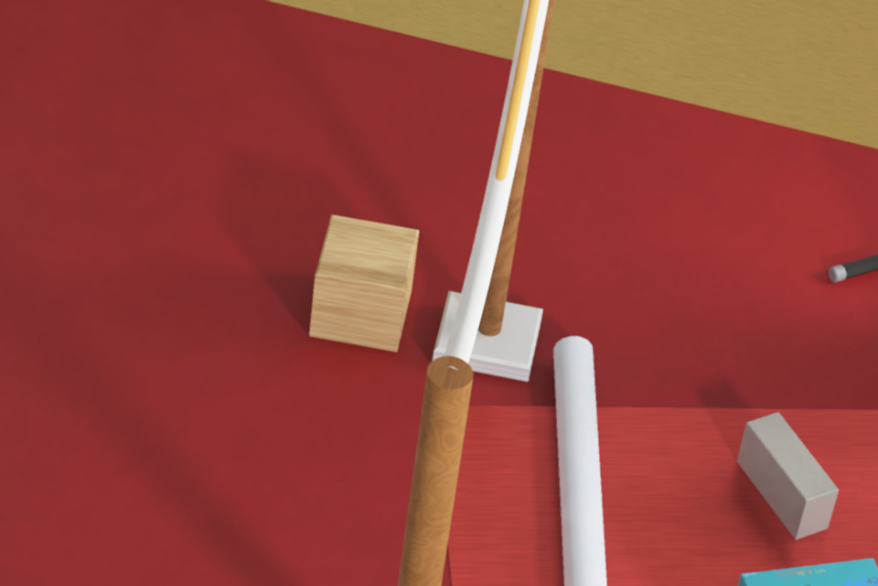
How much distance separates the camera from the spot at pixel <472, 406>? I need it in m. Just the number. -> 1.87
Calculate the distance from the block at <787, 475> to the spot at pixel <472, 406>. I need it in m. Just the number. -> 0.20
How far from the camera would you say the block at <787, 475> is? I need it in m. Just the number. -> 1.81
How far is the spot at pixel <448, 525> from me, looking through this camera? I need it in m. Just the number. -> 1.57
